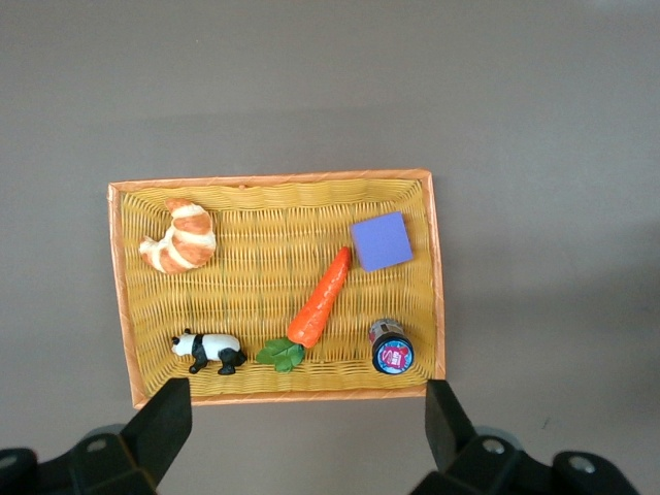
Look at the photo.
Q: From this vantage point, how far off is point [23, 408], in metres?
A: 0.558 metres
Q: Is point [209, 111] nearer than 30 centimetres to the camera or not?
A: no
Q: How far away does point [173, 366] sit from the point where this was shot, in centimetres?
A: 54.3 centimetres
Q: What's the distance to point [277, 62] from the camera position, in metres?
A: 0.535 metres
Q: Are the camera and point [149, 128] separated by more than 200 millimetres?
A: yes
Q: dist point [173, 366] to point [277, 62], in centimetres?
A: 43.6 centimetres
